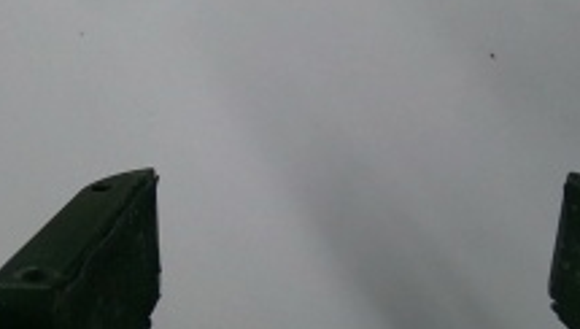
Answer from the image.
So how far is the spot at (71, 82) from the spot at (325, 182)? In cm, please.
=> approx. 9.4 cm
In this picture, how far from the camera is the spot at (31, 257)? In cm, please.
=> approx. 7.1 cm
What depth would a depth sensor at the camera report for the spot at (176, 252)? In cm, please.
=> approx. 17.9 cm
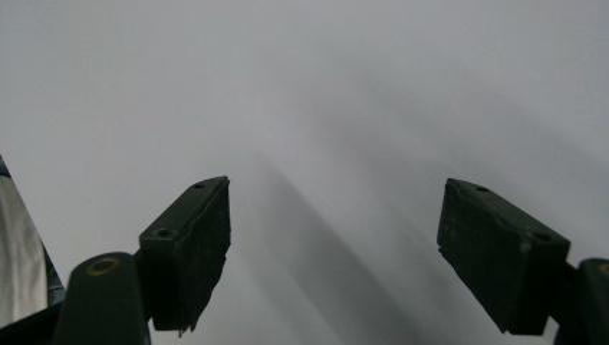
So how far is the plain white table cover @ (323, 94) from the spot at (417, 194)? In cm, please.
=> approx. 6.2 cm
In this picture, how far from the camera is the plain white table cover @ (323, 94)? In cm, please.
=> approx. 14.6 cm
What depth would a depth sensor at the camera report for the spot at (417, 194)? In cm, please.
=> approx. 12.5 cm
